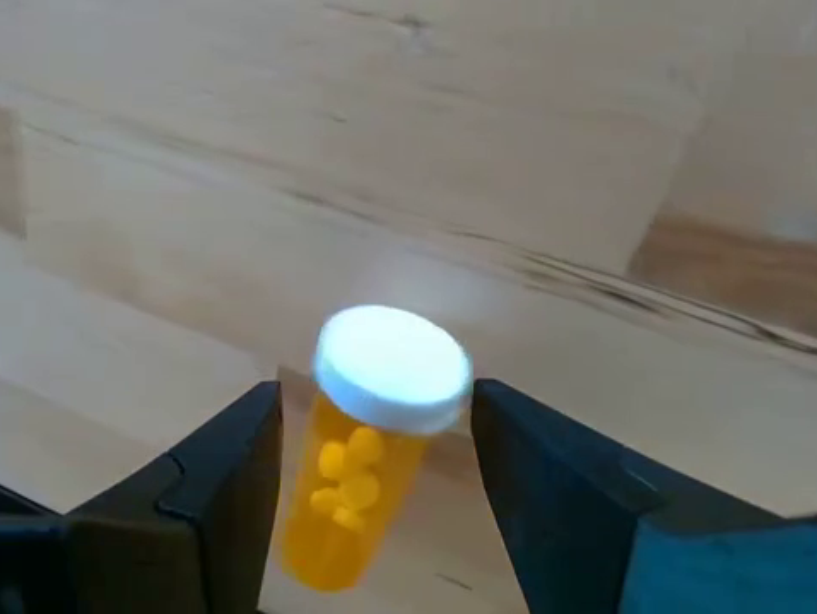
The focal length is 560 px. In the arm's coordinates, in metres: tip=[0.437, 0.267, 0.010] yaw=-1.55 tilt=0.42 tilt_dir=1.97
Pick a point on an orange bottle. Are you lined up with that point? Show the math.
Orange bottle: at (393, 365)
Spot straight below the gripper: (386, 401)
Gap right in the image ≈ 0.003 m
Gap up in the image ≈ 0.015 m
Image right, in the arm's axes = (cos(yaw), sin(yaw)) = (cos(-1.55), sin(-1.55)) = (0.021, -1.000)
Image up, in the arm's axes = (-sin(yaw), cos(yaw)) = (1.000, 0.021)
Move = gap right · image right + gap up · image up = 0.003 · (0.021, -1.000) + 0.015 · (1.000, 0.021) = (0.015, -0.003) m
New position = tip + move = (0.437, 0.267) + (0.015, -0.003) = (0.452, 0.264) m
Distance to move = √(0.015² + (-0.003)²) = 0.015 m
Lined up (within 0.02 m)? 0.015 < 0.02, so yes
